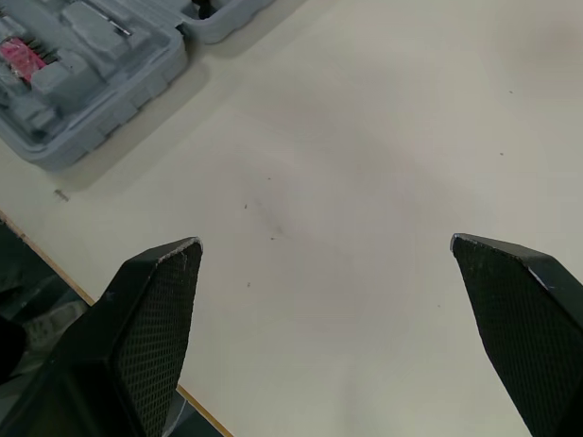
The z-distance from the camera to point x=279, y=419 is 162mm.
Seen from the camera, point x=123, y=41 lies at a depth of 243mm.
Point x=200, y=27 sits 237mm from the camera.
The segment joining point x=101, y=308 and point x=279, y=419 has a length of 127mm.
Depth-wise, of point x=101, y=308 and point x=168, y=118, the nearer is point x=101, y=308.
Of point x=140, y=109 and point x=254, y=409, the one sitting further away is point x=140, y=109.
